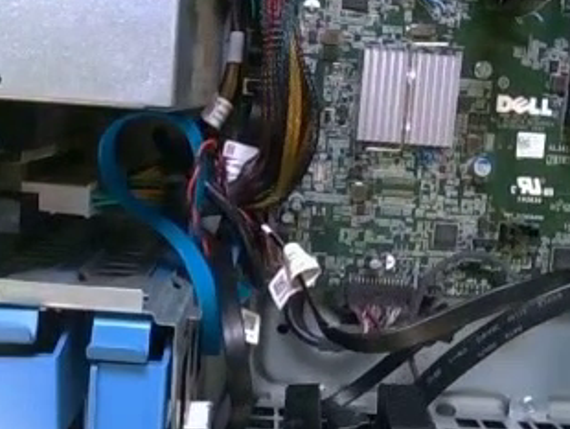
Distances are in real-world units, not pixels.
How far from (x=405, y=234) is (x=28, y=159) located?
0.579 ft

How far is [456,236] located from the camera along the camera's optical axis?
34.0 centimetres

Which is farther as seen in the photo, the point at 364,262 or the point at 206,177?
the point at 364,262

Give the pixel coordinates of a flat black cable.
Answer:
(510, 310)

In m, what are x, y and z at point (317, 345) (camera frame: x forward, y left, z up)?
(0.341, -0.015, -0.060)

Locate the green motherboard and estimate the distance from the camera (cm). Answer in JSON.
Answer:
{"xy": [473, 161], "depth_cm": 33.0}

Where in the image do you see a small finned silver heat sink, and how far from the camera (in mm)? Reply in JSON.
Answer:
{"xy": [412, 92], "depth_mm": 319}

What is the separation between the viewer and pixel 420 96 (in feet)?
1.048

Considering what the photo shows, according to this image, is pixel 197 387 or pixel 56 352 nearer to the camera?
pixel 56 352

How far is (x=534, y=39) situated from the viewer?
1.064 ft

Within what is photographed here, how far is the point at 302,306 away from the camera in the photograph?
0.343m

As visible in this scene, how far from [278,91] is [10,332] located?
0.117 metres

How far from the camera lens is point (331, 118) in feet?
1.077

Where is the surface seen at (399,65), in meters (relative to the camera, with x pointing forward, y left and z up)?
(0.319, -0.051, 0.066)

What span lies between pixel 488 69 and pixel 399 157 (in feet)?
0.184

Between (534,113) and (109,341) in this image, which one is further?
(534,113)

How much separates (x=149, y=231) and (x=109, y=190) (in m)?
0.020

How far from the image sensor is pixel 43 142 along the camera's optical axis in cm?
24.1

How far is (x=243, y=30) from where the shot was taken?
32.2cm

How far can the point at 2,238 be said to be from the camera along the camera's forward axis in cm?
23.3
